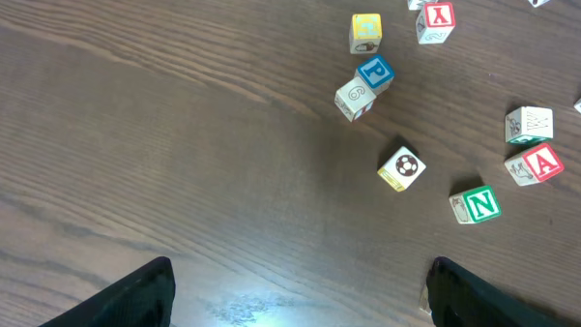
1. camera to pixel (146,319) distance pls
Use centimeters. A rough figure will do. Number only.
8
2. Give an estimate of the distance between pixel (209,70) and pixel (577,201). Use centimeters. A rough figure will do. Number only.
42
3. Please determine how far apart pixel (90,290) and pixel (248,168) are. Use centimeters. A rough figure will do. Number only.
20
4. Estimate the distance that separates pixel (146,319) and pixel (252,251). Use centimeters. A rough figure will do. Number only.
24
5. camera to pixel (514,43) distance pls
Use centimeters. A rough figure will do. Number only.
35
